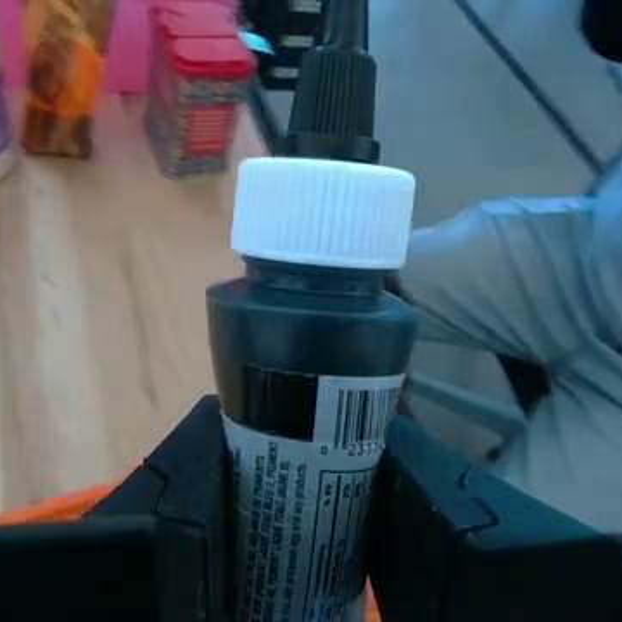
gripper aperture needed for the white cap?
A) 1.0 in B) 0.6 in

B

Compute the real length of the white cap.
A) 1.4 in B) 1.0 in

B

Work out how far the snack bag is from the camera's viewpoint.
A) 54.3 in B) 26.2 in C) 12.7 in D) 112.4 in

C

